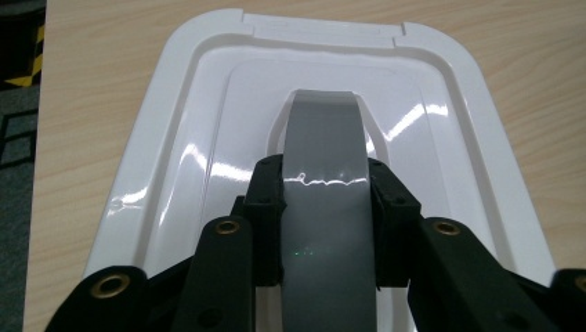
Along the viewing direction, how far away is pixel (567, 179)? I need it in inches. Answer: 7 in
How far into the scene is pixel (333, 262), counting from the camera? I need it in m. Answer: 0.08 m
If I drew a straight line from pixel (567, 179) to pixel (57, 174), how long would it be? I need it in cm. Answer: 31 cm
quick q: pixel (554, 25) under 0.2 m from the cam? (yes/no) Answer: no
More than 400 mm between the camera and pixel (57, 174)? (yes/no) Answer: no
